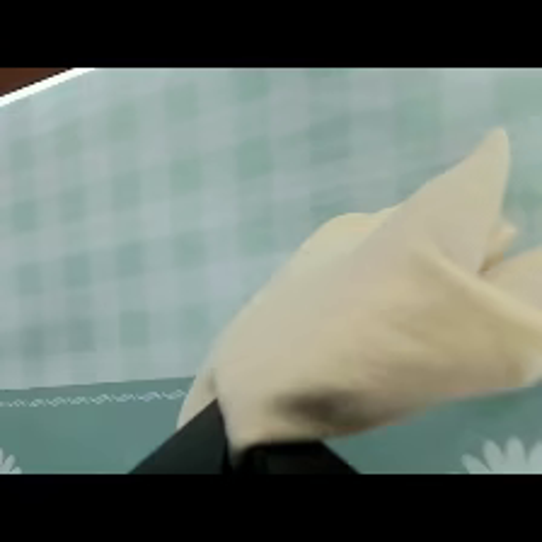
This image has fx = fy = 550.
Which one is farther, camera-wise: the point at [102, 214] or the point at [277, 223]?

the point at [102, 214]

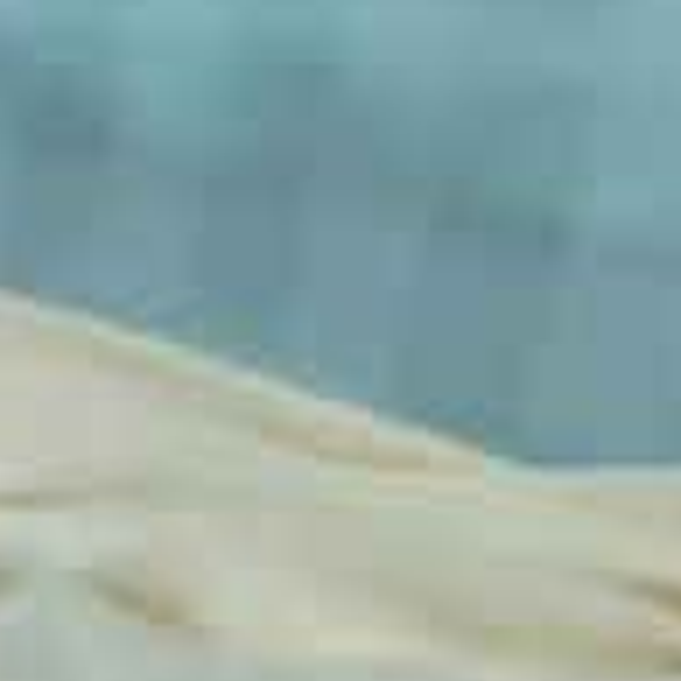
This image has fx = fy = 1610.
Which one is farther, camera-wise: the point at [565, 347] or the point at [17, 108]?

the point at [17, 108]

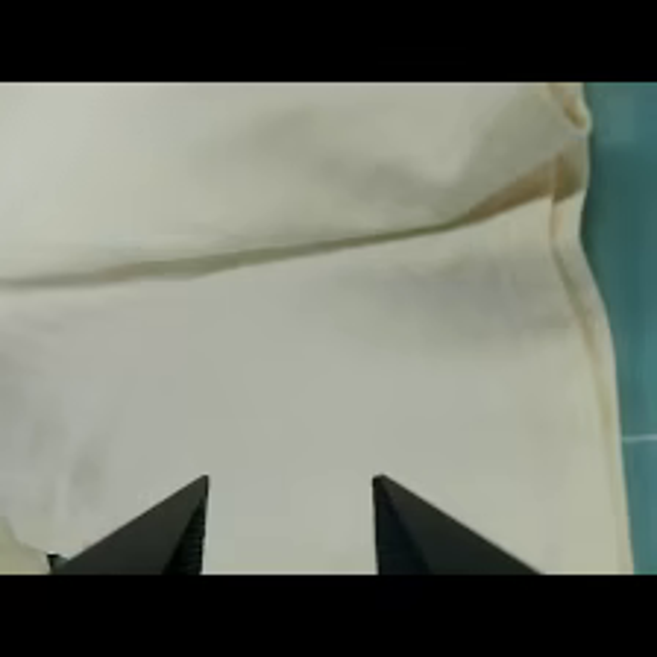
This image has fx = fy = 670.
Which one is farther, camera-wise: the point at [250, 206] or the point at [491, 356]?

the point at [250, 206]

